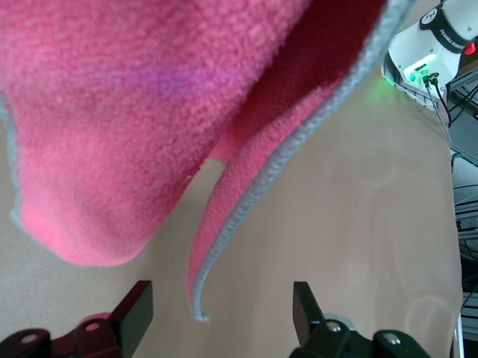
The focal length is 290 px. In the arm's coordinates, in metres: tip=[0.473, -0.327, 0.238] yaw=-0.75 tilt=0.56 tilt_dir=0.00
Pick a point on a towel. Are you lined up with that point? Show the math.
Towel: pixel (123, 92)
Spot straight below the gripper: (156, 278)
Offset right in the image ≈ -0.063 m
Offset up in the image ≈ 0.064 m
Image right, in the arm's axes = (cos(yaw), sin(yaw)) = (cos(-0.75), sin(-0.75)) = (0.732, -0.682)
Image up, in the arm's axes = (-sin(yaw), cos(yaw)) = (0.682, 0.732)
Move = offset right · image right + offset up · image up = -0.063 · (0.732, -0.682) + 0.064 · (0.682, 0.732) = (-0.002, 0.090) m
Target = tip + move = (0.473, -0.327) + (-0.002, 0.090) = (0.471, -0.237) m
Length of the move = √((-0.002)² + 0.090²) = 0.090 m
Lined up (within 0.02 m)? 0.090 ≥ 0.02, so no
